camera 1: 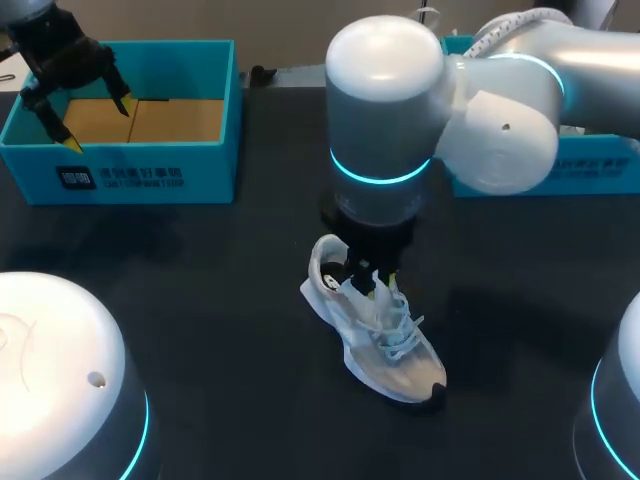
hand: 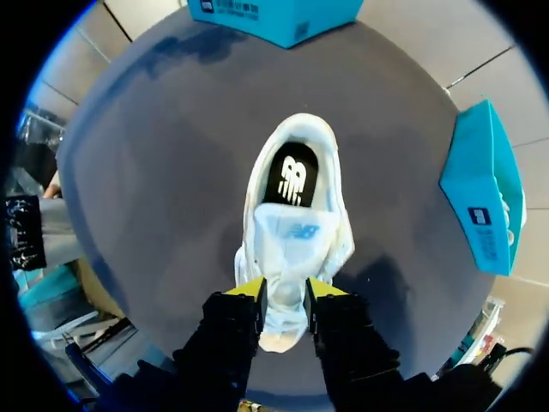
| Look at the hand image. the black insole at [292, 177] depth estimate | 8.8 inches |
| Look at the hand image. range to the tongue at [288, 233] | 6.0 inches |
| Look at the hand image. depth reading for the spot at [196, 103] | 9.4 inches |
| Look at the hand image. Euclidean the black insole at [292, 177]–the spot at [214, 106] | 7.1 inches |
